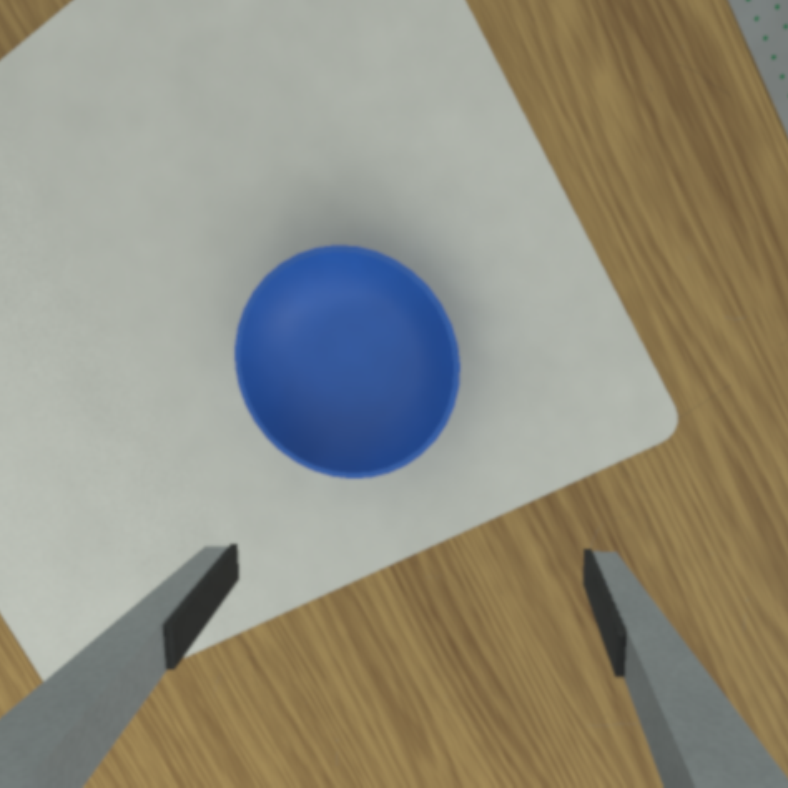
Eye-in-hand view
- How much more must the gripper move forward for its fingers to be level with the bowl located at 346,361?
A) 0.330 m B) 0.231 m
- B) 0.231 m
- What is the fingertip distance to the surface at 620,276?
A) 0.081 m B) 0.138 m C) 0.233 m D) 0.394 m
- C) 0.233 m
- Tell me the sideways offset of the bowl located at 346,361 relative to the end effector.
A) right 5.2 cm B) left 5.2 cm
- B) left 5.2 cm
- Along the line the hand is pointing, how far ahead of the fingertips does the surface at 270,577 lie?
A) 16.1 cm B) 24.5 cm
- B) 24.5 cm
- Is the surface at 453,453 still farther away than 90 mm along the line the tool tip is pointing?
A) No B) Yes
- B) Yes
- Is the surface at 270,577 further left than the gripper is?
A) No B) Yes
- B) Yes
